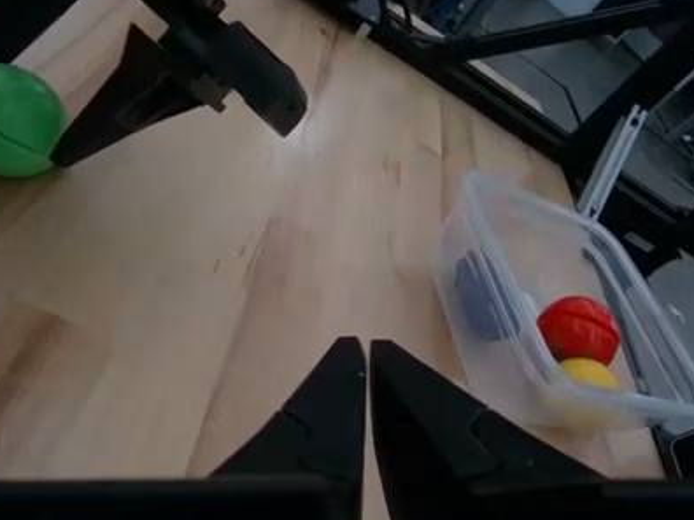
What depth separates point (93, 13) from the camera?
0.389 meters

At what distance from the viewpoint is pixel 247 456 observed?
0.063 meters

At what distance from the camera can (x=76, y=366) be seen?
22.5 centimetres

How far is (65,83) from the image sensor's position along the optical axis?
0.328 m

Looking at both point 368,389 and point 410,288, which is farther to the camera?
point 410,288

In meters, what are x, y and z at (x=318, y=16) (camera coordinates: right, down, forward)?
(-0.032, -0.263, 0.617)

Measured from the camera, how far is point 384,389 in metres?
0.089

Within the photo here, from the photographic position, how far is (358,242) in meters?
0.391

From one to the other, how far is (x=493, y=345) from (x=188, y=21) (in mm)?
236

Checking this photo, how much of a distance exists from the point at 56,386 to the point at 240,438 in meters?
0.080

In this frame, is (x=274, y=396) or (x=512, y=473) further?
(x=274, y=396)

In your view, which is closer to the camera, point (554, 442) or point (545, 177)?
point (554, 442)

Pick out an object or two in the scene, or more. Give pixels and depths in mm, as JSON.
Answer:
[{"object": "tupperware", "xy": [559, 317], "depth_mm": 394}]

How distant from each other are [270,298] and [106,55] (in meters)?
0.203

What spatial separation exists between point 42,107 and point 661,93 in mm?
668

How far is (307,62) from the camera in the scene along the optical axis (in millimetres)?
530

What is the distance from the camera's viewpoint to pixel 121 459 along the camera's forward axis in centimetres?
21.2

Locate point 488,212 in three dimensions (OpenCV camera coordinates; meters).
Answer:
(0.100, -0.034, 0.414)
